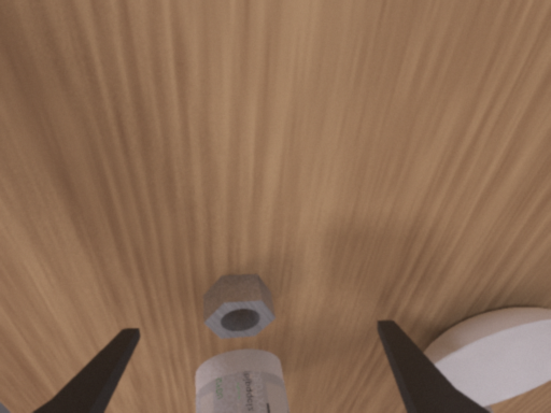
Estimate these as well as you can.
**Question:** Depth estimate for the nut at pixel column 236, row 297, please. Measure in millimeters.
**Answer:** 185 mm

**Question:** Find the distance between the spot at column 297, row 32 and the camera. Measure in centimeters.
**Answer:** 12.3 cm

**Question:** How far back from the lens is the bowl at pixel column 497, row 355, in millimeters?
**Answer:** 309 mm

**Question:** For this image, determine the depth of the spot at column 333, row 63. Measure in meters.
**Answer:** 0.131 m

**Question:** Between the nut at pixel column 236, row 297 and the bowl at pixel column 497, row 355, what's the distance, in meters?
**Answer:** 0.247 m

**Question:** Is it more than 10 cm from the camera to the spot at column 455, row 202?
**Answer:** yes

